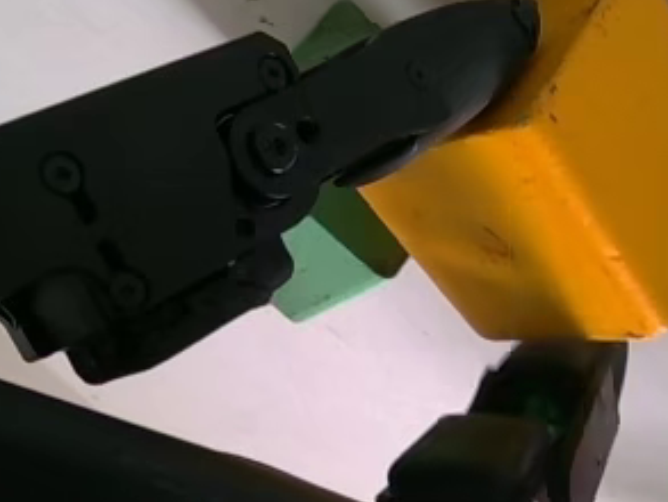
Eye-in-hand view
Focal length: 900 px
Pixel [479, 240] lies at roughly 14.9 cm from the camera.
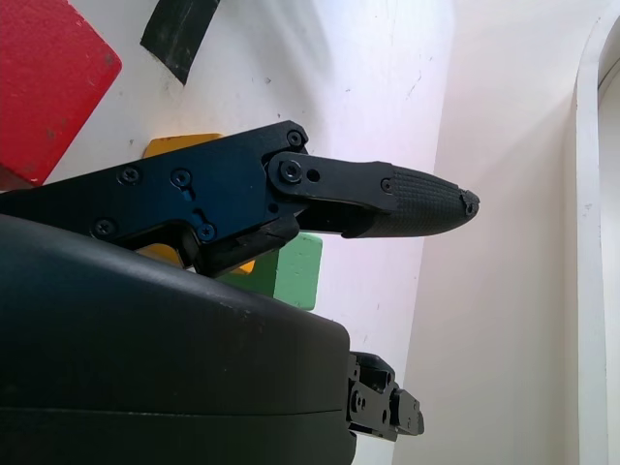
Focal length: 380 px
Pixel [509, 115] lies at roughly 76.7 cm from the camera.
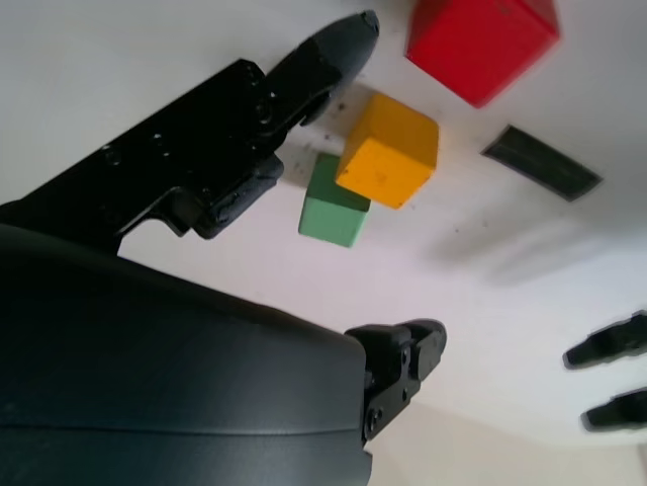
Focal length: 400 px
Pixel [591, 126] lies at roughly 24.5 cm from the camera.
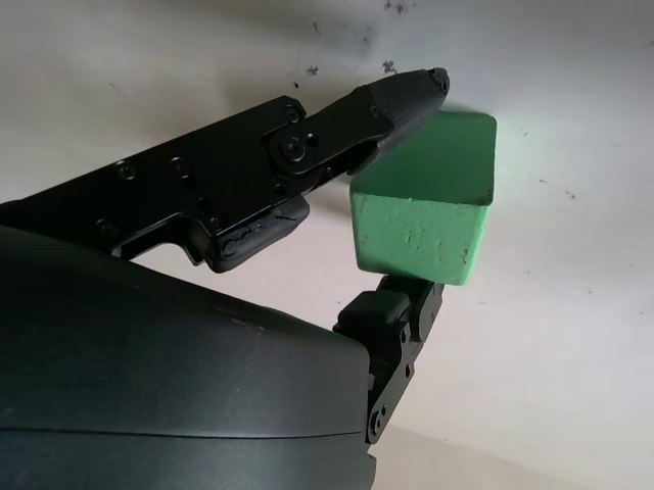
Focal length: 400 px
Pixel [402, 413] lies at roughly 55.3 cm from the camera.
